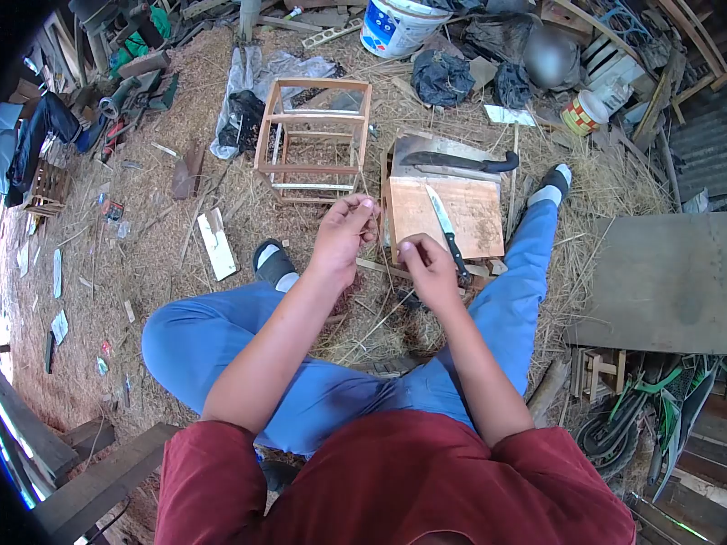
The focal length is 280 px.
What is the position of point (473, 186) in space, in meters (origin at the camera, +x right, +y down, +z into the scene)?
(0.264, -0.211, 0.623)

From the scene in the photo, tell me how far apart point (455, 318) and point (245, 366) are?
29.6cm

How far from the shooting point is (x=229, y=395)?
286 mm

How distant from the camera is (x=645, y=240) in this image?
63.5 cm

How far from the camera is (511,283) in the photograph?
584 mm

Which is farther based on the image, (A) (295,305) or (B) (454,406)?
(B) (454,406)

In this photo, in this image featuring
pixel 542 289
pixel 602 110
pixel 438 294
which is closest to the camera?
pixel 438 294

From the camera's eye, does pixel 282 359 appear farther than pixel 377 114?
No

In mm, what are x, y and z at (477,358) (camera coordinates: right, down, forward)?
(168, 129, 379)

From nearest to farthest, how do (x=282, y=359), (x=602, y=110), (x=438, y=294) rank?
(x=282, y=359), (x=438, y=294), (x=602, y=110)

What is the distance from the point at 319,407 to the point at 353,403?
58 mm

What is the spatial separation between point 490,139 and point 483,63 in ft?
1.324

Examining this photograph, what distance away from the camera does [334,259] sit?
360 mm

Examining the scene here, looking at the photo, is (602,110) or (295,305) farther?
(602,110)

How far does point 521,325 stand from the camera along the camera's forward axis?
1.728 ft

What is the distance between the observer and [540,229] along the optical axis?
70.8cm

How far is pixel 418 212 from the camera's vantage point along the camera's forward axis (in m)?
0.592

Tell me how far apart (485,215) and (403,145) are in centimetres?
26.5

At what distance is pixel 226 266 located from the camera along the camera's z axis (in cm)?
77.5

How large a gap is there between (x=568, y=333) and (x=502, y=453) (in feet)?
2.527

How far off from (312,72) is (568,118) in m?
1.107

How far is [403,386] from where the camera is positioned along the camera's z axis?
0.459 metres

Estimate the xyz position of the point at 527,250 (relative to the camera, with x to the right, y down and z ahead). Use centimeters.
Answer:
(43.8, -6.1, 65.7)
